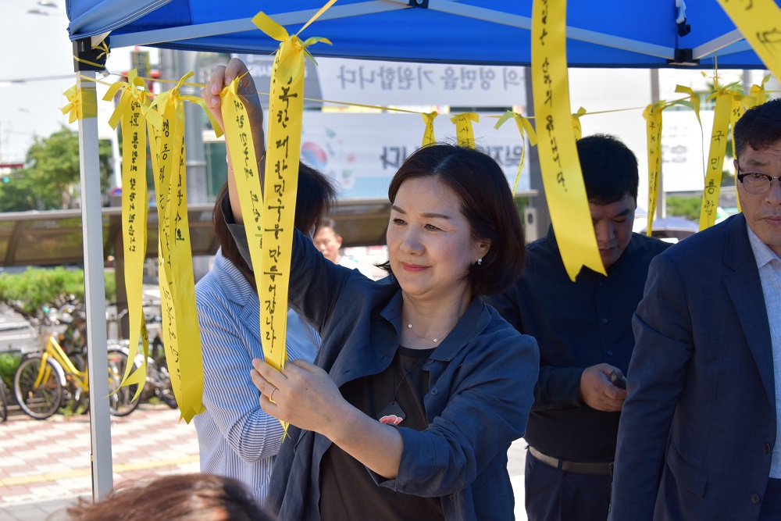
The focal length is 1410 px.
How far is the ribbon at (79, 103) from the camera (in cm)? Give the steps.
Edge pixels: (76, 84), (76, 120)
Actual size ~ 7.0 cm
Size in the image = 120 - 84 = 36 px
Depth = focal length * actual size / size in the image = 1410 * 7.0 / 36 = 274.2 cm
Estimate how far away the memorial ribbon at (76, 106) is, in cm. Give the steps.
Edge pixels: (77, 83), (77, 120)
Actual size ~ 7.0 cm
Size in the image = 120 - 83 = 37 px
Depth = focal length * actual size / size in the image = 1410 * 7.0 / 37 = 266.8 cm
